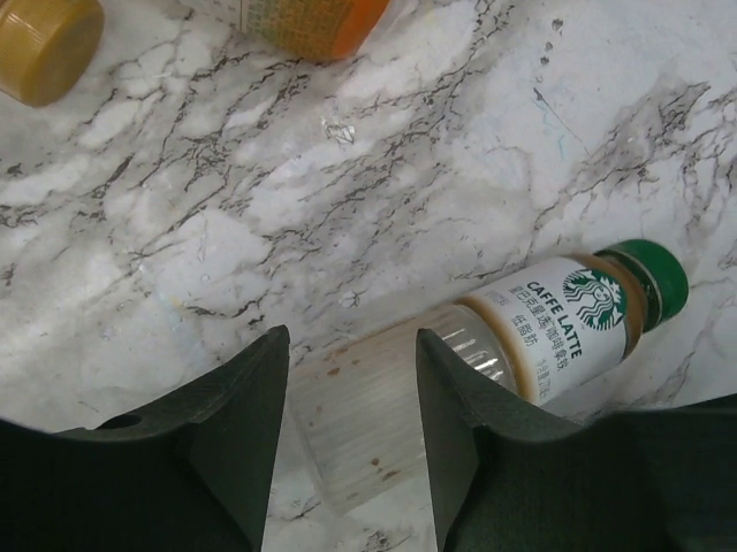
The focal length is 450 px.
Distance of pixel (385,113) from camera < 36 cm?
Yes
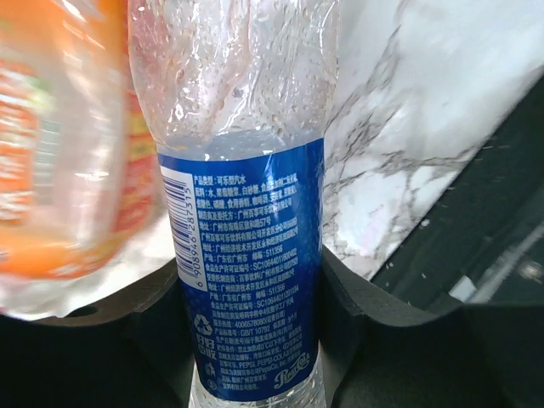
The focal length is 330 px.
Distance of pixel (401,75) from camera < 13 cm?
No
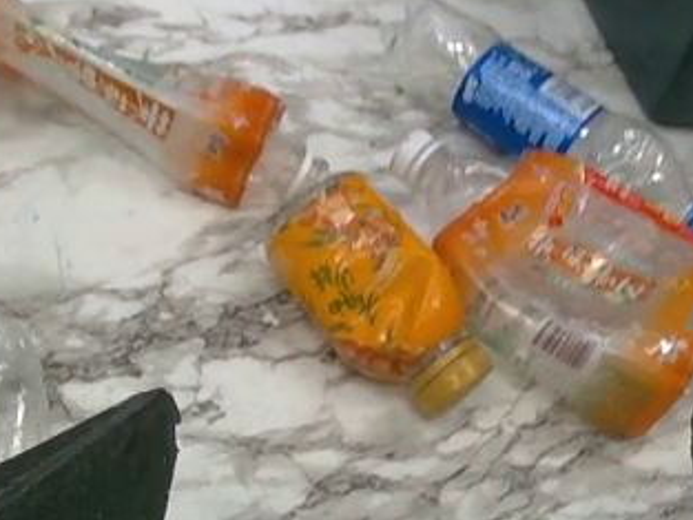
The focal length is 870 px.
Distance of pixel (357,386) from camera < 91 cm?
Yes
